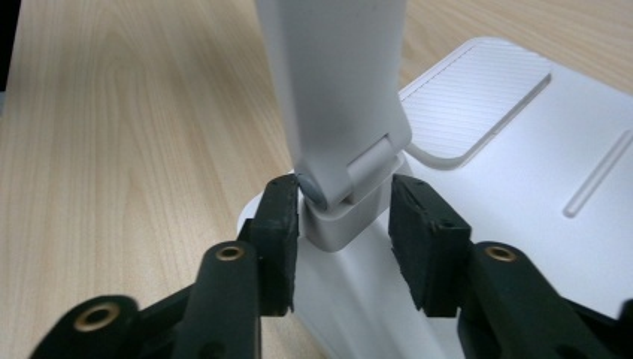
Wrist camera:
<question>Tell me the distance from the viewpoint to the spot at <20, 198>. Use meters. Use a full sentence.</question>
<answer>From the viewpoint of this photo, the spot at <20, 198> is 0.154 m away.</answer>
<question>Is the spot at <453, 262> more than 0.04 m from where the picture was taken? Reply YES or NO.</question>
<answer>YES.</answer>
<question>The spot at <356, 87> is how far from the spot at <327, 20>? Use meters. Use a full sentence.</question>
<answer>The distance separating the spot at <327, 20> and the spot at <356, 87> is roughly 0.019 m.</answer>
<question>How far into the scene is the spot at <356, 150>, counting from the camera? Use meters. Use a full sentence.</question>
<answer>The spot at <356, 150> sits 0.094 m from the camera.</answer>
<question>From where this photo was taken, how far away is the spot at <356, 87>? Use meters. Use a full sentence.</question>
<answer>From the viewpoint of this photo, the spot at <356, 87> is 0.082 m away.</answer>
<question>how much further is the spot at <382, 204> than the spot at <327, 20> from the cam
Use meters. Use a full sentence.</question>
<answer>The spot at <382, 204> is more remote from the camera than the spot at <327, 20> by 0.050 m.</answer>
